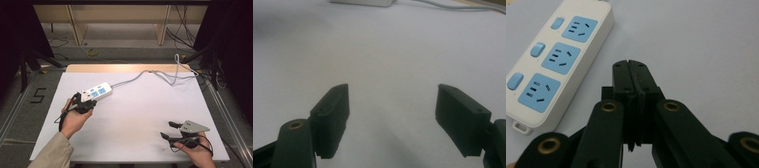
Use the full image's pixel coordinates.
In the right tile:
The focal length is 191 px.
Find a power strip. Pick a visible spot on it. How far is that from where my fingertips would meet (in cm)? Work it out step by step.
Where the fingertips would meet: pixel (628, 75), depth: about 11.4 cm
Power strip: pixel (553, 60), depth: about 20.6 cm
Ahead = object depth - fingertip depth = 20.6 - 11.4 = 9.2 cm
Right of the fingertips: about -7.4 cm
Down from the fingertips: about -1.0 cm
Total distance = sqrt(ahead^2 + right^2 + down^2) = sqrt(9.2^2 + (-7.4)^2 + (-1.0)^2) = 11.8 cm
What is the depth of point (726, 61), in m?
0.21
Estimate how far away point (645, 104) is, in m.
0.08
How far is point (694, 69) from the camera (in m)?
0.21
